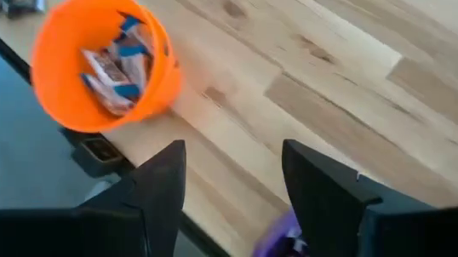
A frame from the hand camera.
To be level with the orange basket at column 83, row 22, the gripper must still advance 9.4 inches.
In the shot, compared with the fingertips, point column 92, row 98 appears higher.
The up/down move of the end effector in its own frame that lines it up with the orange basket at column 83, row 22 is 1.3 inches up.
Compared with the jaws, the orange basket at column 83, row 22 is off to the left.
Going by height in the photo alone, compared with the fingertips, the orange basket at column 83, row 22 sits higher.
